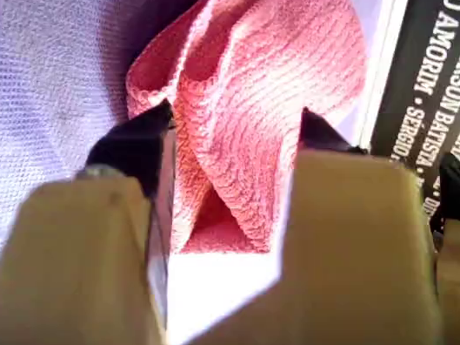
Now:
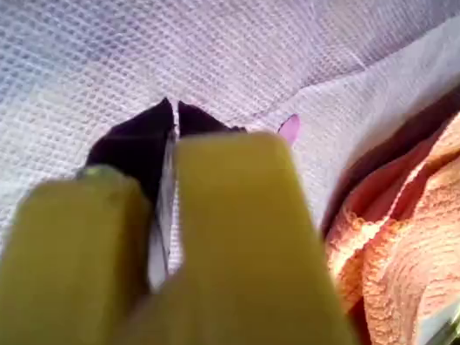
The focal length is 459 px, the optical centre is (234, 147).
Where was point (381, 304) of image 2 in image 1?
[221, 171]
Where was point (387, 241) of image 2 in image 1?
[198, 106]
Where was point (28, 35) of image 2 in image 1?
out of view
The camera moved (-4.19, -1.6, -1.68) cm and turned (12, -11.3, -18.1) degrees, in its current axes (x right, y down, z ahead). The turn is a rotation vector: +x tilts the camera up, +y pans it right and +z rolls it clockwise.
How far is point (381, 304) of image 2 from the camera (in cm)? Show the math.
In image 1: (221, 171)
Lens distortion: small
With the camera's turn undone = (221, 171) rotated by (-12, 11.3, 18.1) degrees = (289, 279)
Disparity in x = 289 - 381 = -92 px
Pixels from centre = 289 - 234 = 55 px
Depth = (focal length × move right - pixels from centre × move ahead) / disparity = (459 × (-4.19) - 55 × (-1.68)) / (-92) = (-1923.21 - (-92.4)) / (-92) = -1830.81 / (-92) = 19.9 cm
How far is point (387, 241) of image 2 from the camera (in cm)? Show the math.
In image 1: (198, 106)
Lens distortion: small
With the camera's turn undone = (198, 106) rotated by (-12, 11.3, 18.1) degrees = (287, 206)
Disparity in x = 287 - 387 = -100 px
Pixels from centre = 287 - 234 = 53 px
Depth = (focal length × move right - pixels from centre × move ahead) / disparity = (459 × (-4.19) - 53 × (-1.68)) / (-100) = (-1923.21 - (-89.04)) / (-100) = -1834.17 / (-100) = 18.3 cm
